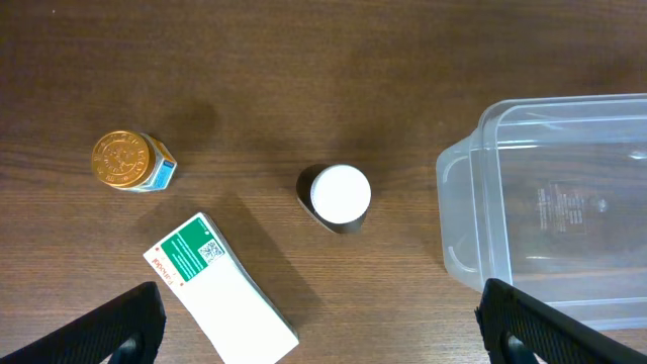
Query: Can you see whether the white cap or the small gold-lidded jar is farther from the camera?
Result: small gold-lidded jar
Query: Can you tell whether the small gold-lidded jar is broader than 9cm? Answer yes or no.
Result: No
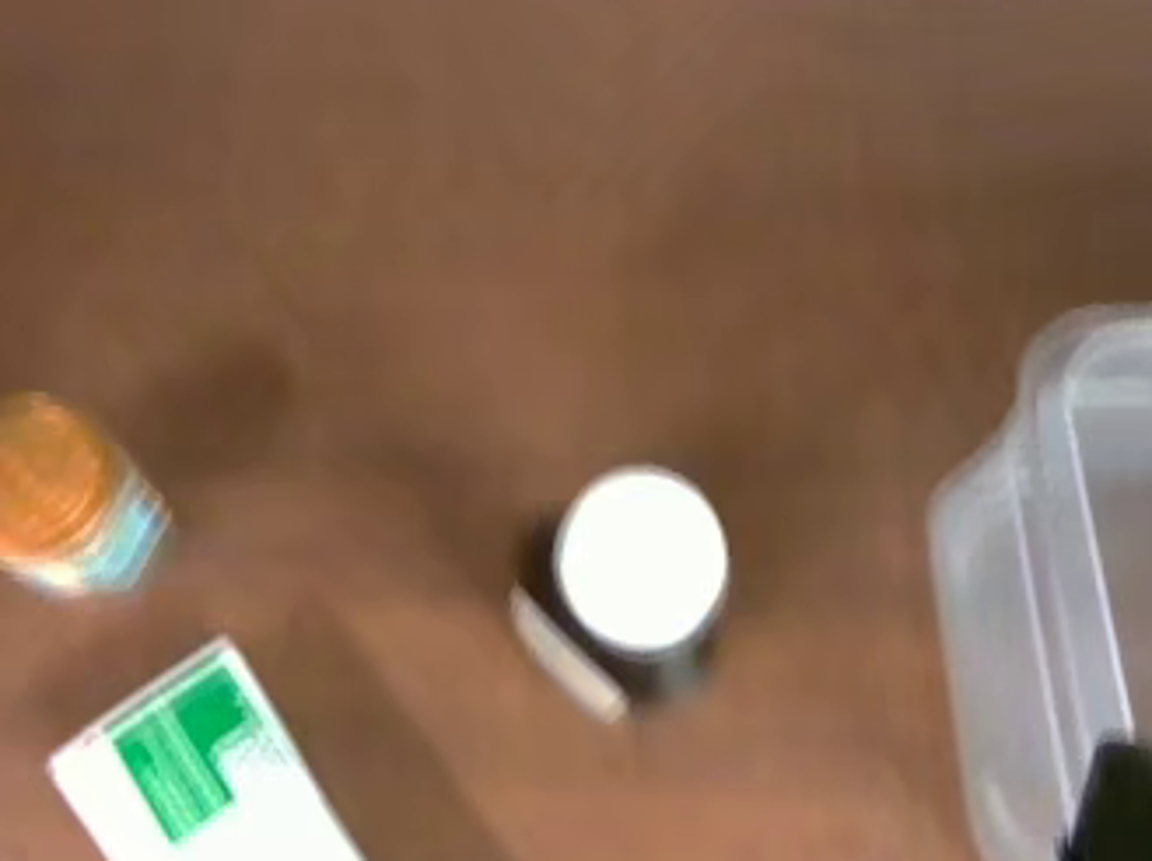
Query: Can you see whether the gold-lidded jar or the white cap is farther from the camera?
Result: gold-lidded jar
